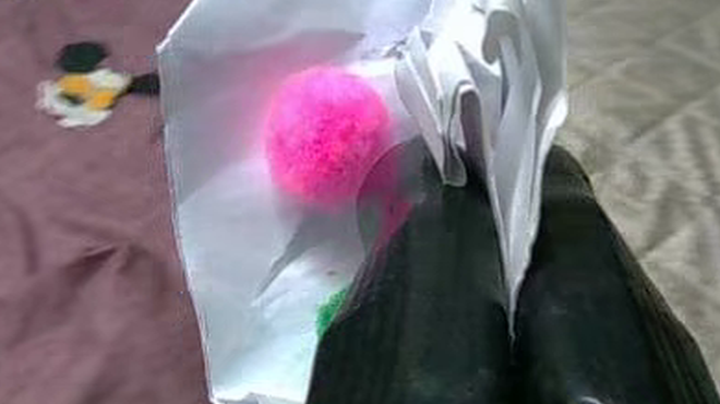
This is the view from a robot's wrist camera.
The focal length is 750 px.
Let's figure out how wide the pink pompom is.
Approximately 0.7 in
What is the depth value of the pink pompom?
Approximately 4.2 in
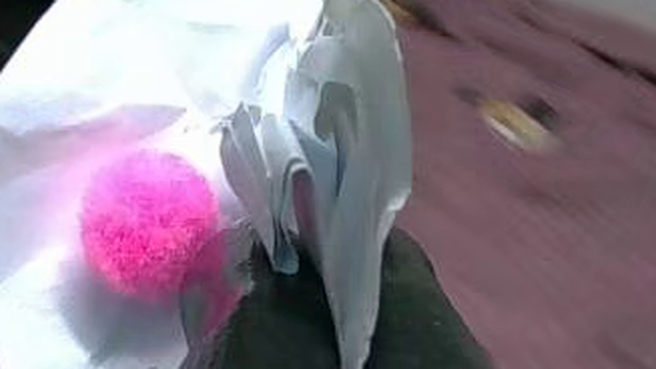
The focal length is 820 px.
Let's figure out how wide the pink fluffy ball is.
Approximately 0.7 in
What is the depth value of the pink fluffy ball?
Approximately 4.5 in
